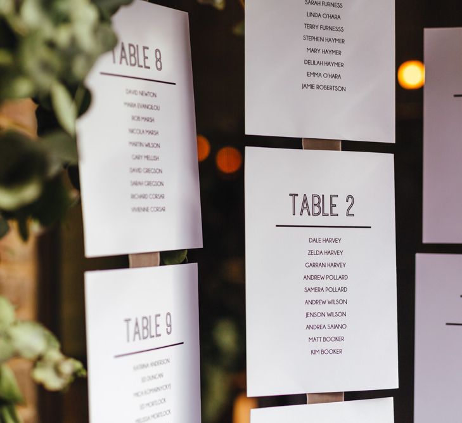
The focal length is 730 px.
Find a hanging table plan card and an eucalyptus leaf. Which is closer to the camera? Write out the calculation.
Hanging table plan card: pixel (319, 271), depth ≈ 69.0 cm
Eucalyptus leaf: pixel (64, 107), depth ≈ 52.6 cm
Compare the depths: 52.6 < 69.0
Closer to the camera: eucalyptus leaf
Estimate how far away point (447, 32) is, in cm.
72.3
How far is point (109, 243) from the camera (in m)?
0.61
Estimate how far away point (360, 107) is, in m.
0.70
